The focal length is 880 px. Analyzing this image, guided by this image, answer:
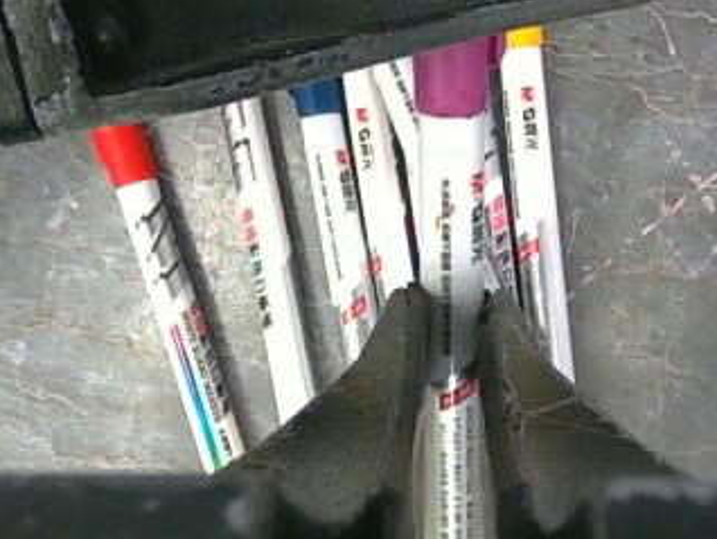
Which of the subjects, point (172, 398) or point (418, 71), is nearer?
point (418, 71)

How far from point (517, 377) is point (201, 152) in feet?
0.464

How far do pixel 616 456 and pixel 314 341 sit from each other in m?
0.151

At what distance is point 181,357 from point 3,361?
54 mm

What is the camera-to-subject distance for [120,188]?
0.727ft

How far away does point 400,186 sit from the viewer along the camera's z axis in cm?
21.0

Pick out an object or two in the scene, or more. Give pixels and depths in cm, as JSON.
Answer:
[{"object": "purple pen", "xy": [461, 242], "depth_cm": 13.6}]

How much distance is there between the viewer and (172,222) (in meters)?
0.230

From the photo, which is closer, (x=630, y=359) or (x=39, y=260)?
(x=630, y=359)

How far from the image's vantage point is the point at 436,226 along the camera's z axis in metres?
0.136

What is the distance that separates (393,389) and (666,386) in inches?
5.22

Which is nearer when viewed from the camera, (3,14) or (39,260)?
(3,14)

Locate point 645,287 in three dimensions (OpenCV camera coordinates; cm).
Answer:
(7.0, 0.4, 20.9)

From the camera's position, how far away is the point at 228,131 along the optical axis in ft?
0.708

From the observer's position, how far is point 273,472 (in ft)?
0.256

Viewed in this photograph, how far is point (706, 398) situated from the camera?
0.688 ft

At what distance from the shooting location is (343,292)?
8.43 inches

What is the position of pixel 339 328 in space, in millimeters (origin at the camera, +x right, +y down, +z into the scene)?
(-4, 14, 223)
